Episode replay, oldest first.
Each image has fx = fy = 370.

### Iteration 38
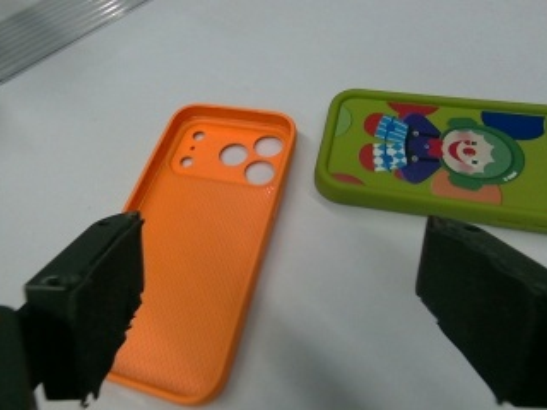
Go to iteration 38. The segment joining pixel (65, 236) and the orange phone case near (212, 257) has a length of 8.5 cm.

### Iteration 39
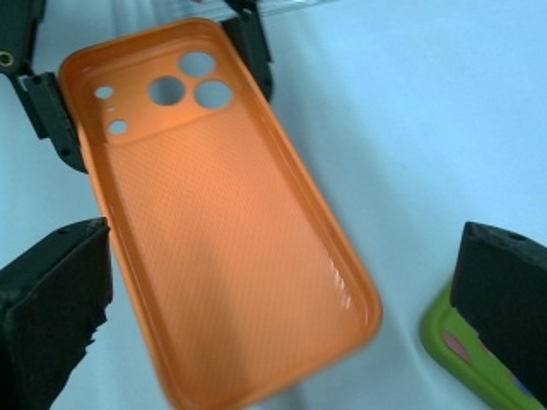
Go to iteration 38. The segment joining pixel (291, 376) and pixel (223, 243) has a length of 6.8 cm.
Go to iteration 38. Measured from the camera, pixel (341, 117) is 21.3 cm away.
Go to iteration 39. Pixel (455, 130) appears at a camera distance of 25.0 cm.
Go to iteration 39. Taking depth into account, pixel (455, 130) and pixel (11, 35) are 24.8 cm apart.
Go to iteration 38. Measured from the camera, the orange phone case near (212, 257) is 17.9 cm away.
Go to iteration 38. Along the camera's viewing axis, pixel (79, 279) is 6.4 cm out.
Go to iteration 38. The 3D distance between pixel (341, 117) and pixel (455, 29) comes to 12.5 cm.
